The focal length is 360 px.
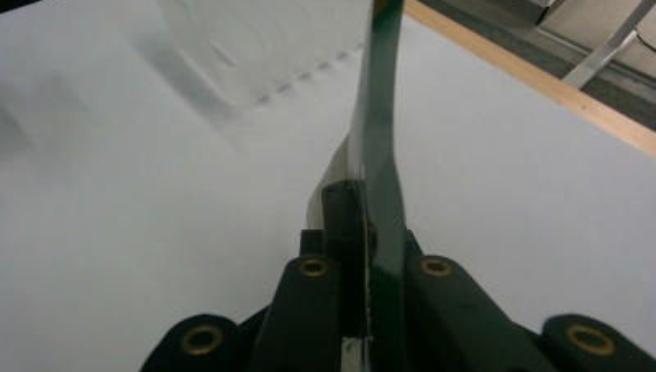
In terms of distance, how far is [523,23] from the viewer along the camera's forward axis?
1452 mm

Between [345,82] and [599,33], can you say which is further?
[599,33]

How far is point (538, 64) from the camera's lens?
52.27 inches

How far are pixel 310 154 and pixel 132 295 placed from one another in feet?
0.550

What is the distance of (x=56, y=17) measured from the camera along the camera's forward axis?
0.385 metres

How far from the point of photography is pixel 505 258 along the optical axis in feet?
0.841

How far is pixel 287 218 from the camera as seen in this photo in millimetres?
269

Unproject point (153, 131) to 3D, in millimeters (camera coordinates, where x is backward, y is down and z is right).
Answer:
(-308, -47, -153)

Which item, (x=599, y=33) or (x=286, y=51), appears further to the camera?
(x=599, y=33)

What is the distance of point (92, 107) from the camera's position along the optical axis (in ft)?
1.048

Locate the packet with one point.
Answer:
(382, 141)

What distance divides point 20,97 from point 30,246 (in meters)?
0.161

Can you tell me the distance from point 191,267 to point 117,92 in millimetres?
196

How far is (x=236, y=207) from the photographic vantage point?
27.2 centimetres

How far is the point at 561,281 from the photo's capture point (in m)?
0.249

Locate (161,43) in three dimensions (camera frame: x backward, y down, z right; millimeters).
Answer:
(-369, -149, -174)

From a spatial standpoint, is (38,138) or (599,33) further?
(599,33)

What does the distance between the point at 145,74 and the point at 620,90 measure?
1497mm
